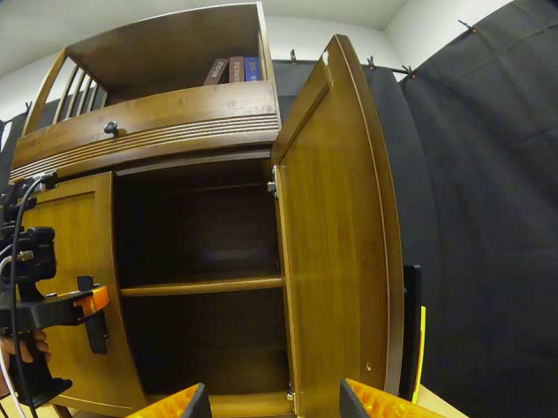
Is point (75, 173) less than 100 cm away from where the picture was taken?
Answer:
Yes.
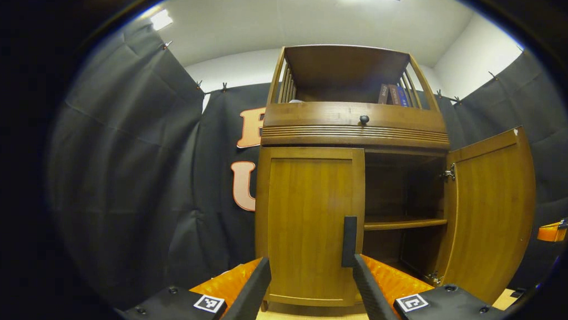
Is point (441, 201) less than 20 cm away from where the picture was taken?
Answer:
No.
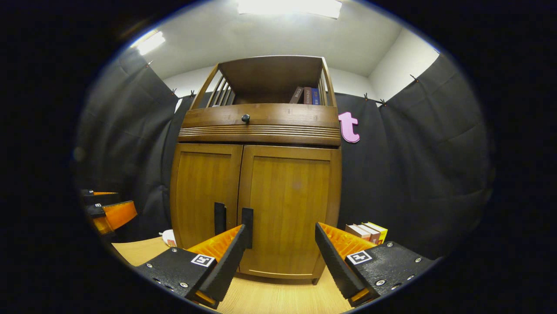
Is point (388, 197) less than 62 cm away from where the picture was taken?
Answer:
No.
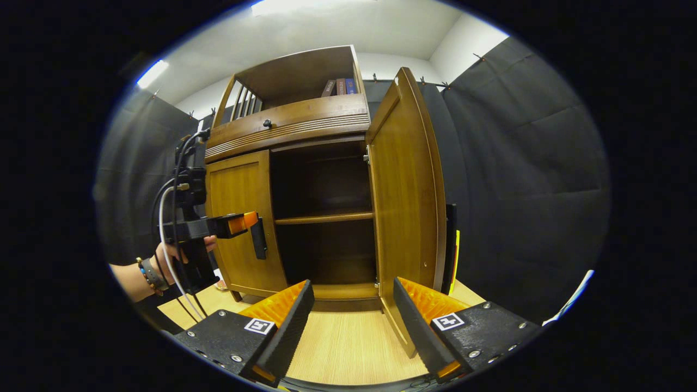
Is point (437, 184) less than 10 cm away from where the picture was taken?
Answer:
No.
